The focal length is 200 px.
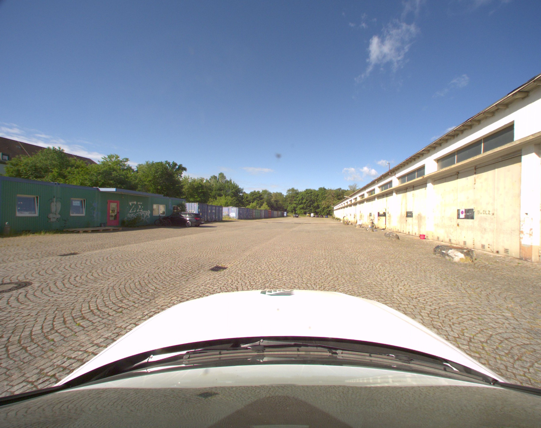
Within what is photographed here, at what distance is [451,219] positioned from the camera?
34.7ft

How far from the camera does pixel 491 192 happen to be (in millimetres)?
8161

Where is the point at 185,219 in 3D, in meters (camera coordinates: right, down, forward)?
(-8.67, 0.69, 19.79)

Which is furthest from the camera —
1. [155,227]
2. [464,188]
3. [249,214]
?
[249,214]

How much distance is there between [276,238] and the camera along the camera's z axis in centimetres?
1332

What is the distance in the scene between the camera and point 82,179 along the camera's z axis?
1267 inches

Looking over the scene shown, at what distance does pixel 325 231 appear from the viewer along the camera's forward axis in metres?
18.5

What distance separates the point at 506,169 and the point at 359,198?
28.6 meters

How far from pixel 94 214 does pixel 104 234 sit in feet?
12.1

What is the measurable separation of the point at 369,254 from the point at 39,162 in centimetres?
6425

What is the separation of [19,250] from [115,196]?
967cm

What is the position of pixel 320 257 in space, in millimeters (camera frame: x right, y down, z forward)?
(1636, 1574, 7198)

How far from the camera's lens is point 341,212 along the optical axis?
206 feet

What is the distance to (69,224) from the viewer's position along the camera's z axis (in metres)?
13.3

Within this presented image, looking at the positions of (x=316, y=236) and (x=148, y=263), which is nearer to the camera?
(x=148, y=263)

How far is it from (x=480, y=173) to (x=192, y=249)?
12.7m

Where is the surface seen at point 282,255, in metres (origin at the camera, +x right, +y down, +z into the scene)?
(0.31, 1.62, 7.75)

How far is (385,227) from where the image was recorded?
20.9m

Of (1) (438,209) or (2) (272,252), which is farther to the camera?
(1) (438,209)

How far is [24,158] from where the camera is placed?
4469cm

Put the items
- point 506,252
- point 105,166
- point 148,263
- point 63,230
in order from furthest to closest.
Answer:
point 105,166 → point 63,230 → point 506,252 → point 148,263

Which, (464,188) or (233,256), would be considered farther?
(464,188)

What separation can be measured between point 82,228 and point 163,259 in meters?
12.3
